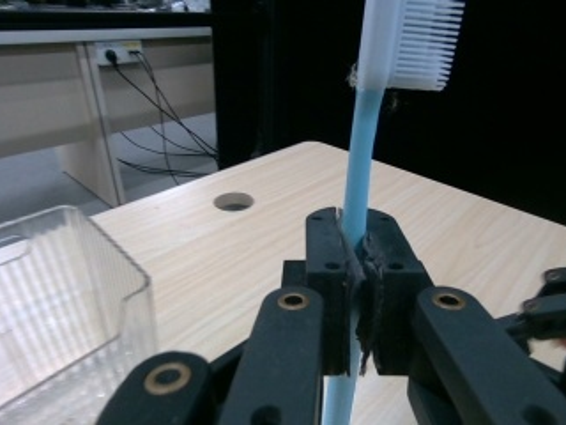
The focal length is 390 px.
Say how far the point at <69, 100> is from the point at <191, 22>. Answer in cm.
Looks like 57.6 cm.

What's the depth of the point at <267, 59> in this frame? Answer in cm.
It's 126.9 cm away.

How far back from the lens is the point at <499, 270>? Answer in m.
Somewhere near 0.372 m.

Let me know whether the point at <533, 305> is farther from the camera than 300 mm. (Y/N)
N

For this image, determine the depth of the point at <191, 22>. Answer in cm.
About 112.7 cm from the camera.

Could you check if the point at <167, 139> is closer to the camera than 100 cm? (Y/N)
N

